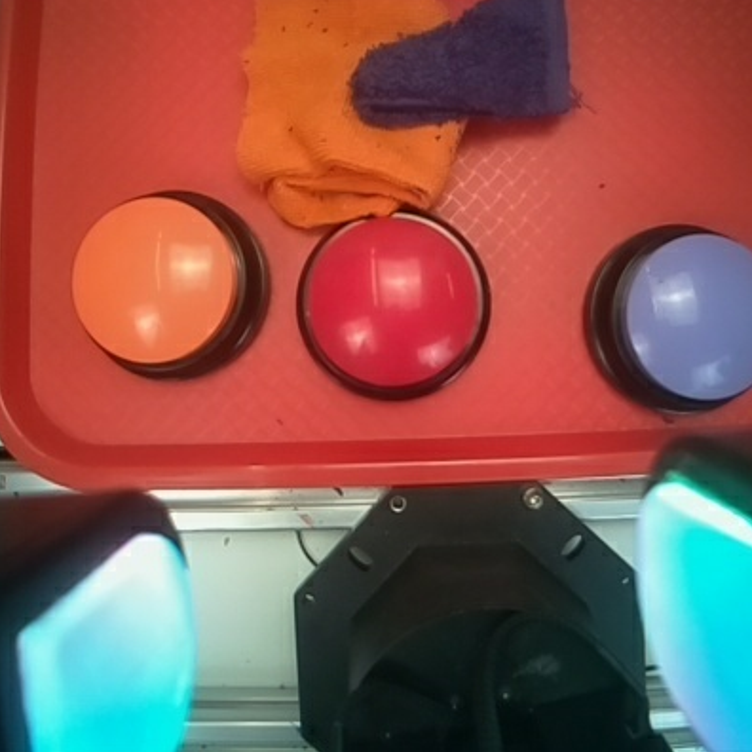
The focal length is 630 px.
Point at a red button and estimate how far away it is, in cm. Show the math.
Position in the image: (390, 306)
Opposite edges: (328, 237), (459, 369)
Apparent span = sqrt((459 - 328)^2 + (369 - 237)^2) = 186 px
Physical span: about 8.6 cm
Depth = focal length * physical span / apparent span = 630 * 8.6 / 186 = 29.1 cm
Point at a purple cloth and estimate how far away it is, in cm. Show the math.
Position in the image: (477, 59)
Opposite edges: (364, 55), (568, 33)
Apparent span = sqrt((568 - 364)^2 + (55 - 33)^2) = 205 px
Physical span: about 9.7 cm
Depth = focal length * physical span / apparent span = 630 * 9.7 / 205 = 29.8 cm
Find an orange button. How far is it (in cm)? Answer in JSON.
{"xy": [158, 282], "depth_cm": 27.8}
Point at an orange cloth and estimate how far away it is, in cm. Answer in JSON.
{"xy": [321, 122], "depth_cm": 28.9}
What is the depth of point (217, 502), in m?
0.302
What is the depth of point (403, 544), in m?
0.280
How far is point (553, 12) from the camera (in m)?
0.288
